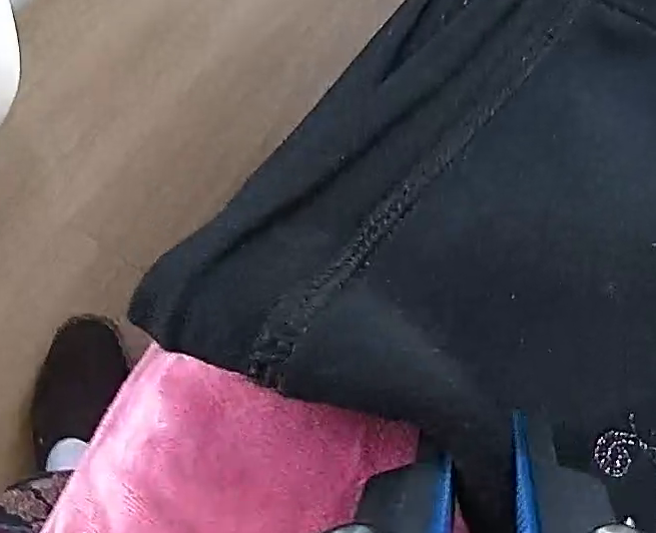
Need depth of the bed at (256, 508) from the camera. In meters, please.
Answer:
Roughly 0.125 meters
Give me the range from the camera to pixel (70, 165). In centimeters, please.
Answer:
Roughly 65.9 centimeters
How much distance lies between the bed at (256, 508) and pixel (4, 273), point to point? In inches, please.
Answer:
Roughly 23.2 inches
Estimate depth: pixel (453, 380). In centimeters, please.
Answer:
Roughly 12.5 centimeters
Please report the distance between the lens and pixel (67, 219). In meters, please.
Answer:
Roughly 0.637 meters
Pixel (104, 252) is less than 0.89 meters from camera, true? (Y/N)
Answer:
Y
